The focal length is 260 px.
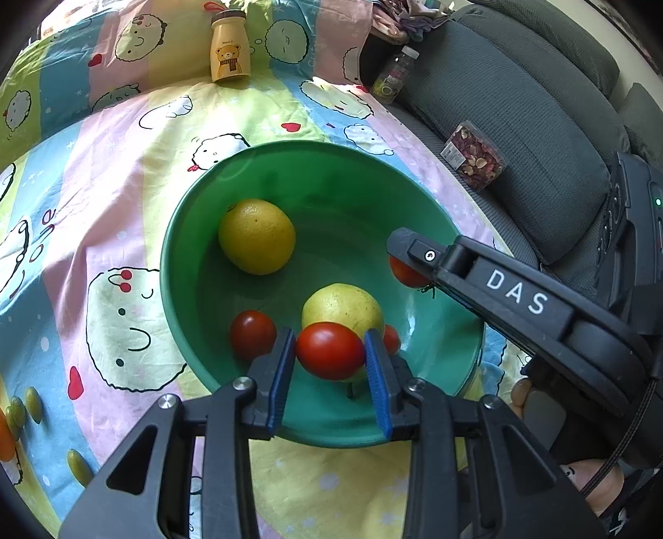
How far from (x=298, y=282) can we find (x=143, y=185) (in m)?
0.174

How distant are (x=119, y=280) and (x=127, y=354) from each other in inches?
2.14

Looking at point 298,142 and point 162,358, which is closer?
point 162,358

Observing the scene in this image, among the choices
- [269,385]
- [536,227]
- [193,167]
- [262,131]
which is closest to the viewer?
[269,385]

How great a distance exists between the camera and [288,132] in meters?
0.291

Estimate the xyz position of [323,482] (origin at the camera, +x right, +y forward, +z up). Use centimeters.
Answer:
(-0.6, 13.1, -14.6)

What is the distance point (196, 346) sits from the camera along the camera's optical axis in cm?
10.5

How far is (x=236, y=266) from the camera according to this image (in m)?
0.181

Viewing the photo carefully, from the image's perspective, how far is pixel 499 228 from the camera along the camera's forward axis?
411 millimetres

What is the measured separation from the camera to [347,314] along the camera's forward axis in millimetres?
144

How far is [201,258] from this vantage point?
0.516ft

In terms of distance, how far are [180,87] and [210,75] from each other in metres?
0.069

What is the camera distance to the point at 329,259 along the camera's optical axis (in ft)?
0.716

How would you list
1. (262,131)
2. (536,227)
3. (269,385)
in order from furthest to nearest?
(536,227) → (262,131) → (269,385)

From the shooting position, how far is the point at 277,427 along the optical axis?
0.228ft

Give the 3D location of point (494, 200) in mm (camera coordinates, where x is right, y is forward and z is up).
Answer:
(357, 466, 154)

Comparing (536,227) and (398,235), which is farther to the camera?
(536,227)

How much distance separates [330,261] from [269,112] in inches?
9.49

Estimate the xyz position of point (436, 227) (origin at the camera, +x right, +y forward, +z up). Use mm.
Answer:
(85, 193, 34)

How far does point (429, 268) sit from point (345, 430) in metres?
0.089

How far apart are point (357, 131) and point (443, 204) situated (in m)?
0.175

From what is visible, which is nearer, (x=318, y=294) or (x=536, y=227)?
(x=318, y=294)

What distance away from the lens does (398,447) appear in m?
0.159
